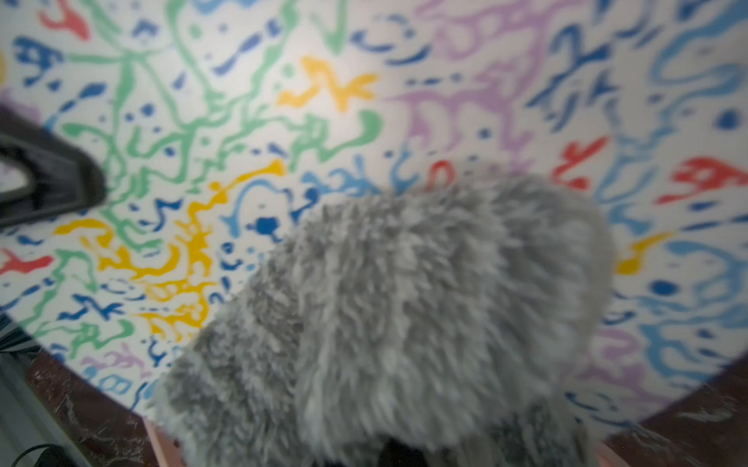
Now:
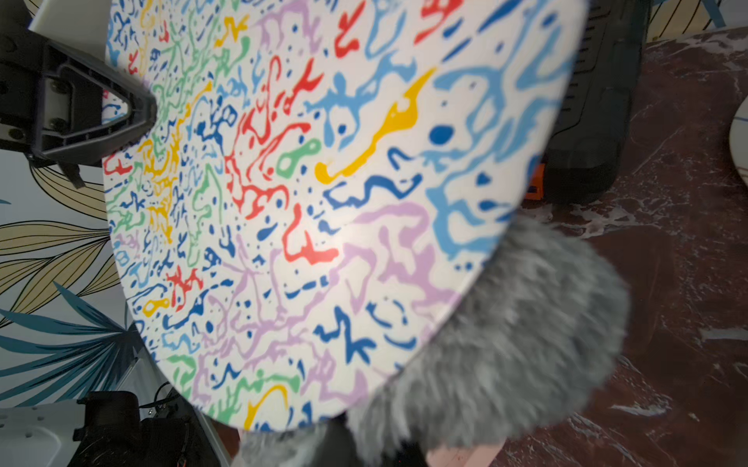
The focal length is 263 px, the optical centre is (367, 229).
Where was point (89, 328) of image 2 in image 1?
out of view
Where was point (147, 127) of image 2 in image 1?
moved
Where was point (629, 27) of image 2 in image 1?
out of view
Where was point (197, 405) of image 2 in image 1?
moved
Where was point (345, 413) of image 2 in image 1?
moved
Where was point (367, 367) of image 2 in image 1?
moved
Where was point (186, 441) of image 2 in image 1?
out of view
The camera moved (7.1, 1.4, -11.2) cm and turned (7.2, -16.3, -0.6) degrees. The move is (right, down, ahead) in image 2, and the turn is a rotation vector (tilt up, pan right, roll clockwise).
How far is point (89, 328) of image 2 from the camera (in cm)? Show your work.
Same point in image 1: out of view, so can't triangulate
Depth by eye: about 54.5 cm
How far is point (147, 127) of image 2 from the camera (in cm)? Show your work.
Same point in image 1: it moved, so can't triangulate
Depth by eye: about 15.2 cm
